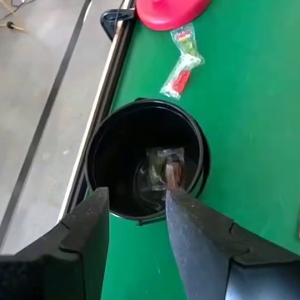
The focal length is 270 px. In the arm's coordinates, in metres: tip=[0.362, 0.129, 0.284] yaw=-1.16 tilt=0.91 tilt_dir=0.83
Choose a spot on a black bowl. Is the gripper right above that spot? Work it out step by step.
Black bowl: at (147, 158)
Spot straight below the gripper: (228, 256)
Error right in the picture ≈ -0.089 m
Error up in the picture ≈ 0.143 m
Picture right, in the arm's axes = (cos(yaw), sin(yaw)) = (cos(-1.16), sin(-1.16)) = (0.399, -0.917)
Picture up, in the arm's axes = (-sin(yaw), cos(yaw)) = (0.917, 0.399)
Move = error right × picture right + error up × picture up = -0.089 × (0.399, -0.917) + 0.143 × (0.917, 0.399) = (0.096, 0.139) m
Target = tip + move = (0.362, 0.129) + (0.096, 0.139) = (0.458, 0.268) m
Length of the move = √(0.096² + 0.139²) = 0.169 m
Lined up (within 0.02 m)? 0.169 ≥ 0.02, so no
